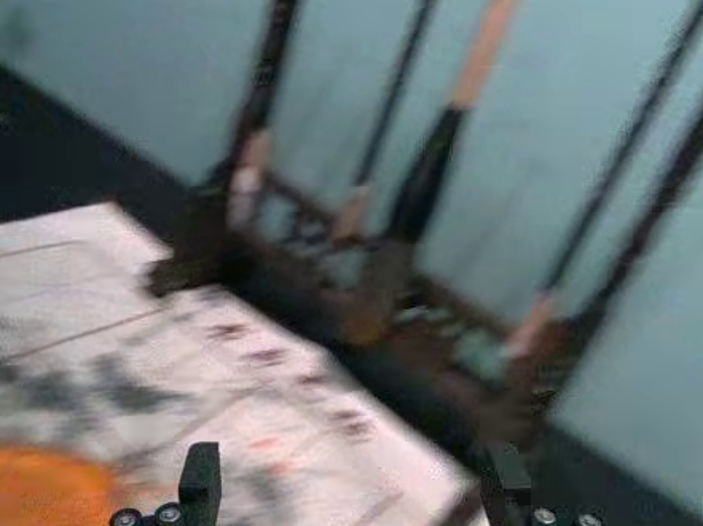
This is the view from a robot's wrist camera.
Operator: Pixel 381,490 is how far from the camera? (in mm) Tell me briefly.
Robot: Pixel 381,490 is at a depth of 339 mm.
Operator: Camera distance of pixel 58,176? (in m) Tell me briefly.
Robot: The distance between the lens and pixel 58,176 is 0.544 m.
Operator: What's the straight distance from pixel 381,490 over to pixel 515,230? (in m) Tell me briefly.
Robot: The 3D distance between pixel 381,490 and pixel 515,230 comes to 0.208 m.
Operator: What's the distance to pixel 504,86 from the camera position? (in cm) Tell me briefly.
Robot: Measured from the camera, pixel 504,86 is 43.4 cm away.
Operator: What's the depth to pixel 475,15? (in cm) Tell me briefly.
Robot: The range from the camera to pixel 475,15 is 43.4 cm.
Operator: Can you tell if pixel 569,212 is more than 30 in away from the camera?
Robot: No
